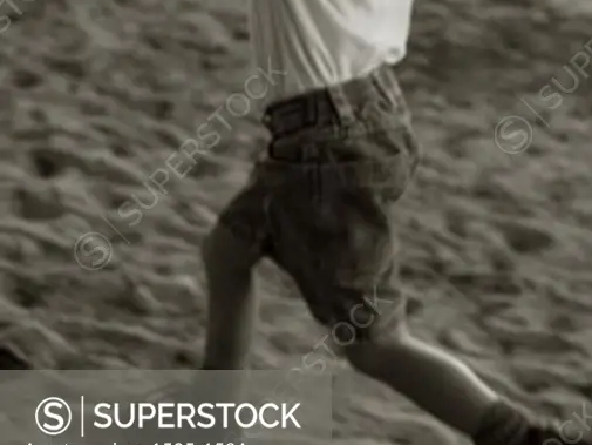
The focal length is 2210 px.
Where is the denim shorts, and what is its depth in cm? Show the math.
Pixel: (329, 201)
Edges: (320, 321), (340, 86)
Apparent size = sqrt((340 - 320)^2 + (321 - 86)^2) = 236 px
Actual size: about 25.0 cm
Depth = focal length * actual size / apparent size = 2210 * 25.0 / 236 = 234.1 cm
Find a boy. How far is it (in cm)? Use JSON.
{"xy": [351, 27], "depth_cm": 231.5}
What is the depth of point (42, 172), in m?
2.49
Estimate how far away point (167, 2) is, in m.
2.54
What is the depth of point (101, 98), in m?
2.53
